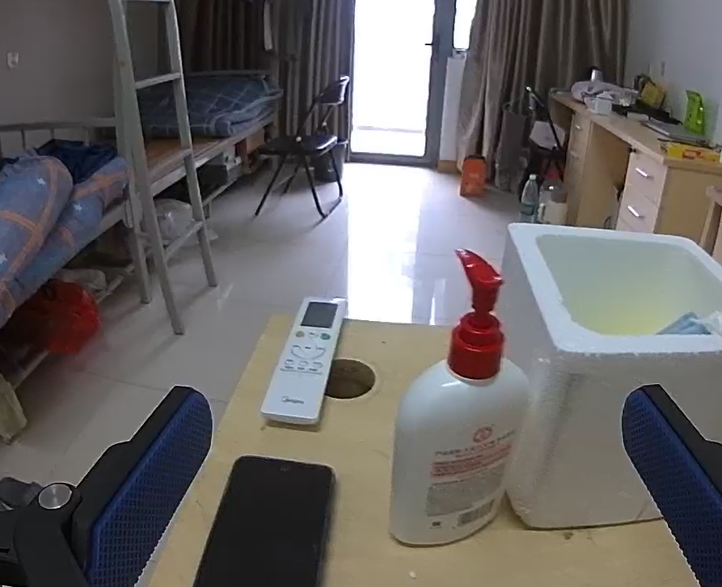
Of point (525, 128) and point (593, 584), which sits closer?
point (593, 584)

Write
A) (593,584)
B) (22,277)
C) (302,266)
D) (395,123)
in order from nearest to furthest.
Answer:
(593,584) < (22,277) < (302,266) < (395,123)

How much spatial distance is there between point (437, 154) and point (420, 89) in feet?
1.730

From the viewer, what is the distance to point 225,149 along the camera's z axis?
2850 mm

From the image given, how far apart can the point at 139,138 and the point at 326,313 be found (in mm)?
1253

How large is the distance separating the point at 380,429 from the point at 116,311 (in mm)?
1759

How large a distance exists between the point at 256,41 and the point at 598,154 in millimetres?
2532

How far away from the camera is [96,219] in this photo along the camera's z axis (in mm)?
1448

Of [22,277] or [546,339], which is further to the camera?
[22,277]

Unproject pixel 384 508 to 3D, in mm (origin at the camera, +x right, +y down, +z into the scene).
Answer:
(14, 154, 334)

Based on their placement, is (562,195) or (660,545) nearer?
(660,545)

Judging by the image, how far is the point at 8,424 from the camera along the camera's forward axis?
118.8 cm

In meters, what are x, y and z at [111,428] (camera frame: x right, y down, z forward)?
(-0.750, 0.412, 1.322)

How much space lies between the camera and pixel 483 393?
0.789 feet

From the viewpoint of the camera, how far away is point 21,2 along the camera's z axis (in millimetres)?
1764

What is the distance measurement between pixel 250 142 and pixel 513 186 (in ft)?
5.846

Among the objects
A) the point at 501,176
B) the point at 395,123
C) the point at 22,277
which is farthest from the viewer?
the point at 395,123

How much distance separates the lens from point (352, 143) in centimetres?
378.0

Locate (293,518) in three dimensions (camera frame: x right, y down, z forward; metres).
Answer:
(-0.048, 0.153, 0.312)

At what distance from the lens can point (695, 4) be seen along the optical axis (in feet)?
6.118

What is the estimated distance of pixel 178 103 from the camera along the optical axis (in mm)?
1730

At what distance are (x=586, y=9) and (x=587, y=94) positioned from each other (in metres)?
1.014

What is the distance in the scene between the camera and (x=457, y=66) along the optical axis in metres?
3.370
